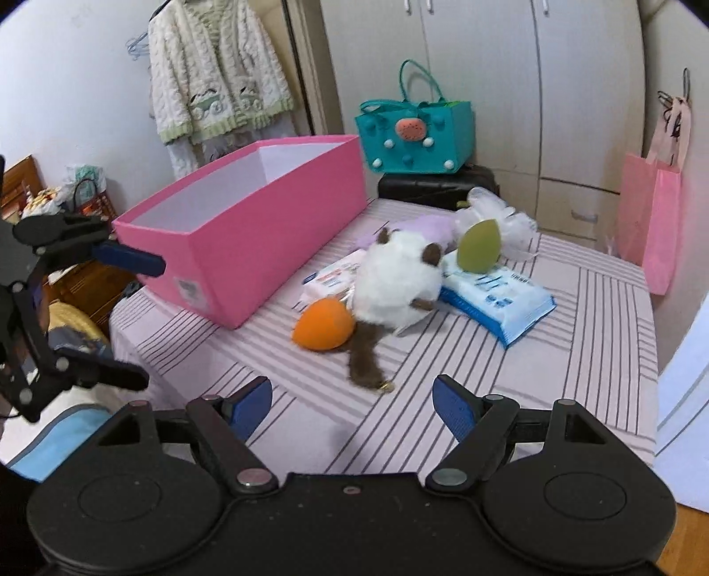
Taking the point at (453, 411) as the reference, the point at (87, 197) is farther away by 97.3cm.
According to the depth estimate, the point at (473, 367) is 23.9cm from the camera.
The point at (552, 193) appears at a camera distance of 89.3cm.
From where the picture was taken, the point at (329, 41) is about 88.1cm away.
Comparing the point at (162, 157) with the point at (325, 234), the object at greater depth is the point at (162, 157).
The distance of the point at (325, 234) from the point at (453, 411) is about 32.7cm.
